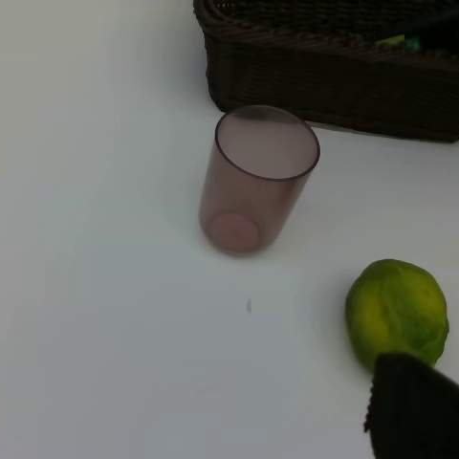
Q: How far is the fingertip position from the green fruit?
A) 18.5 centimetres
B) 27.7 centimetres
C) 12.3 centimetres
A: B
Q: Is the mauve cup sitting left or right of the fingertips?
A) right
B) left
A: A
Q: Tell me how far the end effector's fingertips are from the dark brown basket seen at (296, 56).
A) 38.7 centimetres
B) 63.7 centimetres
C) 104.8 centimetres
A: A
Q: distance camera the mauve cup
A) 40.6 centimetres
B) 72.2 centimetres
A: A
